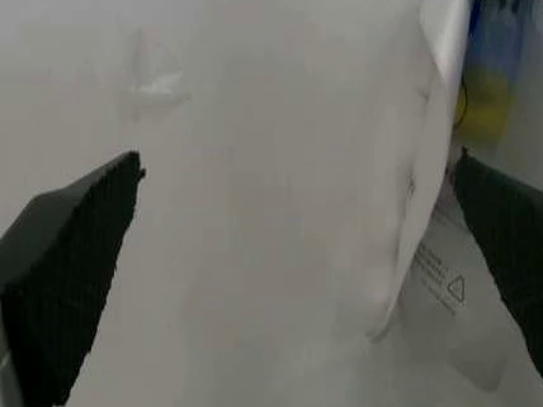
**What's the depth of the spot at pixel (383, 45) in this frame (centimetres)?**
39.5cm

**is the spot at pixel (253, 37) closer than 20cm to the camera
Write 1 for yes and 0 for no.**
0

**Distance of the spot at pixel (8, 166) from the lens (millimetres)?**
385mm

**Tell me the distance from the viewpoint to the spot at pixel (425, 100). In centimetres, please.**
40.9cm

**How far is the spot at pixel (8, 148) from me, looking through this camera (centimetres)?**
38.1cm

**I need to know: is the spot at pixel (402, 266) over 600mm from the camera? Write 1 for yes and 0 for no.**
0

